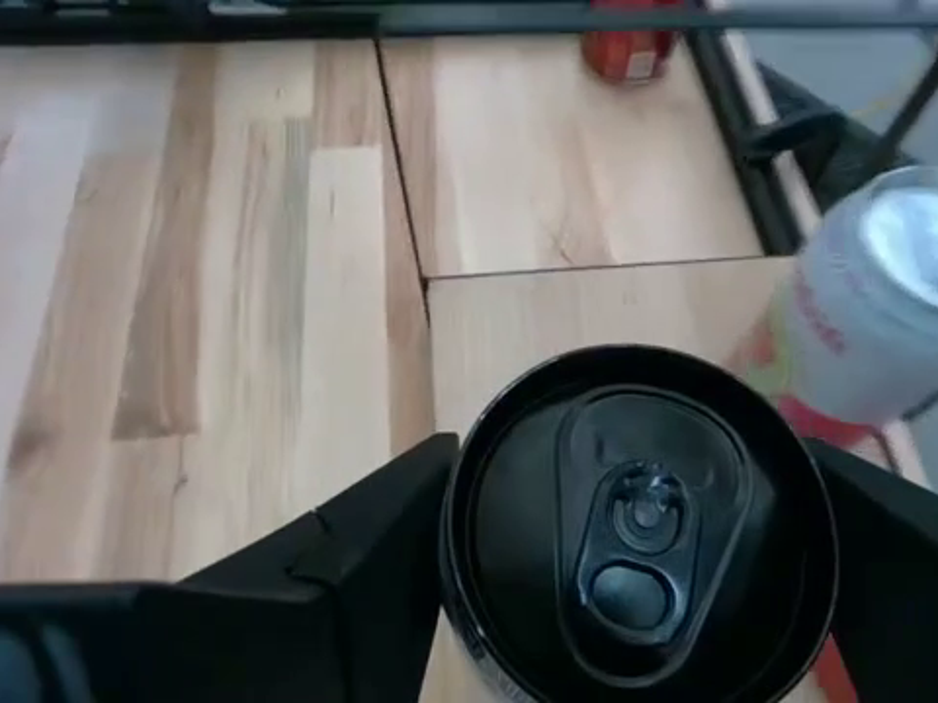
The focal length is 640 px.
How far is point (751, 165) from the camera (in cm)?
40.5
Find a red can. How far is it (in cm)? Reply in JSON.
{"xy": [626, 55], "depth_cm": 42.3}
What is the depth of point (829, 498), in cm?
8.9
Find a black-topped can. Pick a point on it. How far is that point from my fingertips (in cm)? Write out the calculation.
Where the fingertips would meet: pixel (627, 463), depth ≈ 10.9 cm
Black-topped can: pixel (639, 537), depth ≈ 8.3 cm
Forward = object depth − fingertip depth = 8.3 − 10.9 = -2.6 cm
Right of the fingertips ≈ -0.1 cm
Down from the fingertips ≈ 0.5 cm
Straight-line distance = √(forward² + right² + down²) = √((-2.6)² + (-0.1)² + 0.5²) = 2.6 cm
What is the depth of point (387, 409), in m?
0.323
